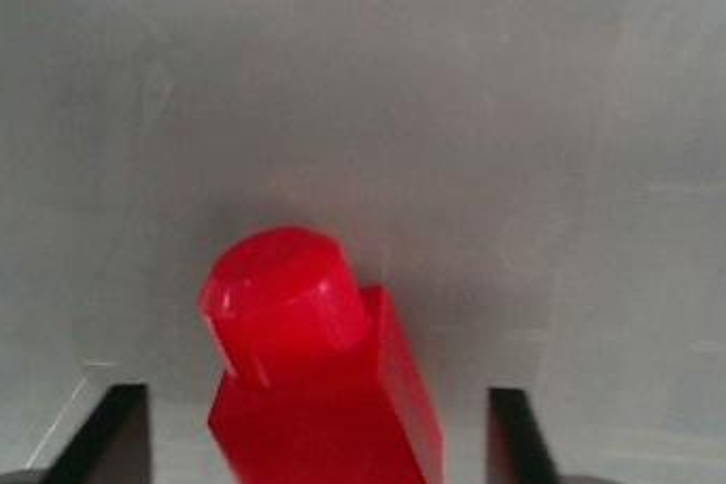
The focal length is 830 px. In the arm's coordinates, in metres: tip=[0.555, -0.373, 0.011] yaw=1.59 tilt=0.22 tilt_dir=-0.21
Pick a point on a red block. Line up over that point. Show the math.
Red block: at (319, 444)
Going straight down, the gripper lands at: (315, 456)
Gap right in the image ~ 0.003 m
Gap up in the image ~ 0.021 m
Image right, in the arm's axes = (cos(yaw), sin(yaw)) = (cos(1.59), sin(1.59)) = (-0.019, 1.000)
Image up, in the arm's axes = (-sin(yaw), cos(yaw)) = (-1.000, -0.019)
Move = gap right * image right + gap up * image up = 0.003 * (-0.019, 1.000) + 0.021 * (-1.000, -0.019) = (-0.021, 0.003) m
Goal = tip + move = (0.555, -0.373) + (-0.021, 0.003) = (0.534, -0.370) m
Distance to move = sqrt((-0.021)**2 + 0.003**2) = 0.021 m
Already lined up (within 0.02 m)? 0.021 >= 0.02, so no
